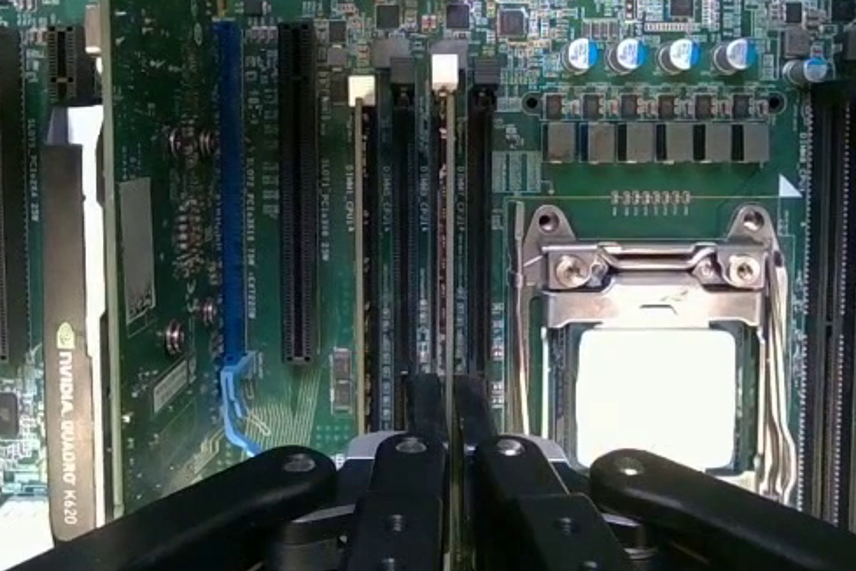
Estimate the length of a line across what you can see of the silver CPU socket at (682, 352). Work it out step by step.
Real size ≈ 7.3 cm
Opposite edges: (518, 354), (786, 351)
Apparent size = √((786 - 518)² + (354 - 351)²) = 268 px
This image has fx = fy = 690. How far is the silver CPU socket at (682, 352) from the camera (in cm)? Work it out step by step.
Depth = focal length · real size / apparent size = 690 · 7.3 / 268 = 18.8 cm
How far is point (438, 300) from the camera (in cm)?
18.6
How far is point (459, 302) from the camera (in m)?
0.19
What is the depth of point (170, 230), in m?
0.14
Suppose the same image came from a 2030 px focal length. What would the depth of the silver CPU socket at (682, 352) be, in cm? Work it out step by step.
Depth = focal length · real size / apparent size = 2030 · 7.3 / 268 = 55.3 cm
